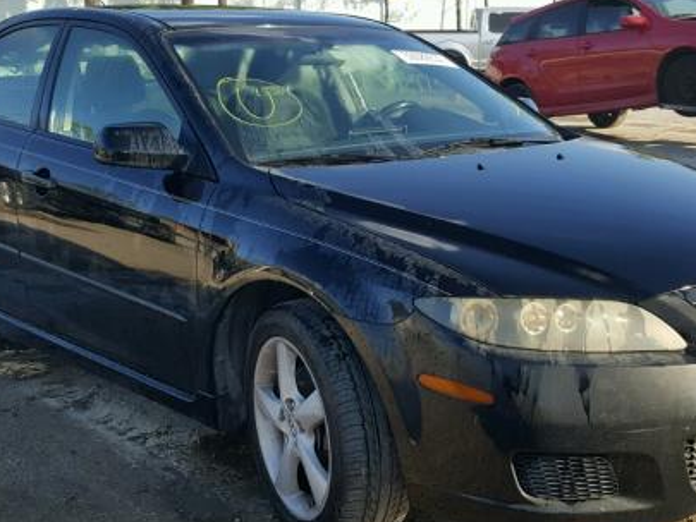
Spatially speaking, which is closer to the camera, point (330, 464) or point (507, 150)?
point (330, 464)

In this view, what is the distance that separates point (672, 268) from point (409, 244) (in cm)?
67

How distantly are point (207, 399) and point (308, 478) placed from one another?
499 mm

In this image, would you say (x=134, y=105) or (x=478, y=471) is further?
(x=134, y=105)

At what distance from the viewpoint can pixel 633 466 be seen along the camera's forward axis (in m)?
2.62

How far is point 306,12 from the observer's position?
4556mm

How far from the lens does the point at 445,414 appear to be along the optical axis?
2.64 meters

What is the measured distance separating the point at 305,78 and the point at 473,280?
58.6 inches

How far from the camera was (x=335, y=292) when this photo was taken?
284 cm

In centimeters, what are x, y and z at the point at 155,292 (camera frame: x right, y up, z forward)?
(-62, -10, 350)

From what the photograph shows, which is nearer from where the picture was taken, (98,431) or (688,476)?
(688,476)

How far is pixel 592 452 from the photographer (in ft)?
8.50

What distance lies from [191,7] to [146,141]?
1.15 m

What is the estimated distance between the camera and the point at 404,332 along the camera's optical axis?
268 centimetres

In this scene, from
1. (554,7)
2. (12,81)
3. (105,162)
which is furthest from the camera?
(554,7)

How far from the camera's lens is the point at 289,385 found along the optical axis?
3128 mm

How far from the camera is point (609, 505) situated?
104 inches

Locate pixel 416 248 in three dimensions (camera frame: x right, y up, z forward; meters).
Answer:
(0.18, 0.03, 2.78)

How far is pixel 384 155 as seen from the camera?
3.55m

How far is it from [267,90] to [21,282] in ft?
4.25

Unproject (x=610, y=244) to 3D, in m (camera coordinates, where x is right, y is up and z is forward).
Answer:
(0.69, 0.04, 2.83)

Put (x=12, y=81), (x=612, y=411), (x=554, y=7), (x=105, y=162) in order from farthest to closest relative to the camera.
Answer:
(x=554, y=7) → (x=12, y=81) → (x=105, y=162) → (x=612, y=411)

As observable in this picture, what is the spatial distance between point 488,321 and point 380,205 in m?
0.55
